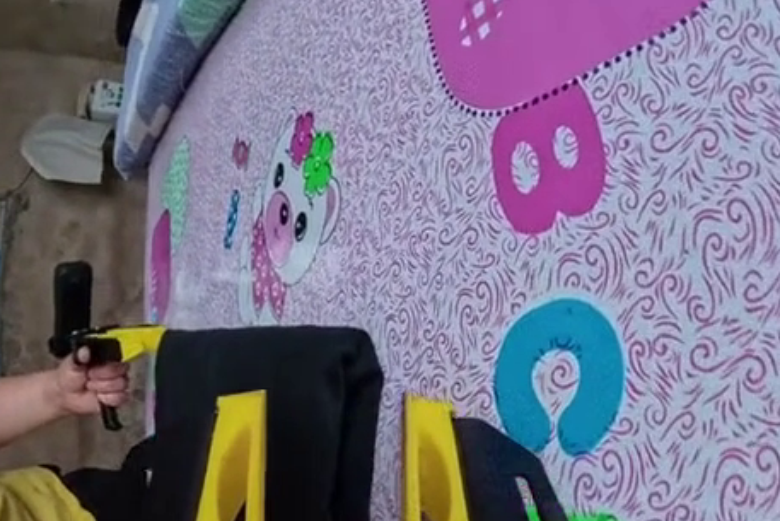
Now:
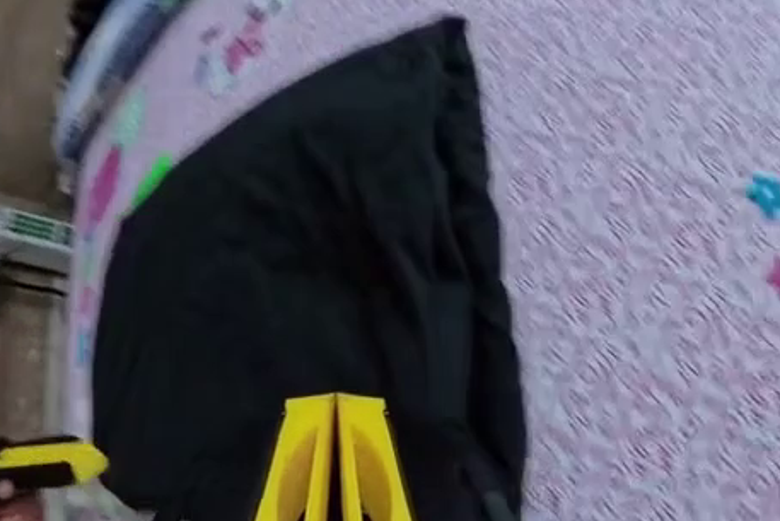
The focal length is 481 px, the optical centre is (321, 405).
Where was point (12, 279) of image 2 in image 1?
hidden
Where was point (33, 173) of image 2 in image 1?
hidden
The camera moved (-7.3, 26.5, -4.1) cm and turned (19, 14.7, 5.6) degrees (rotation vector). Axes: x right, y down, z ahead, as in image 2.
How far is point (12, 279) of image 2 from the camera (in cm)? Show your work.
In image 1: hidden, so can't triangulate
Depth by eye ≈ 258.7 cm
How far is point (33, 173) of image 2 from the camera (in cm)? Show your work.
In image 1: hidden, so can't triangulate
Depth by eye ≈ 271.5 cm
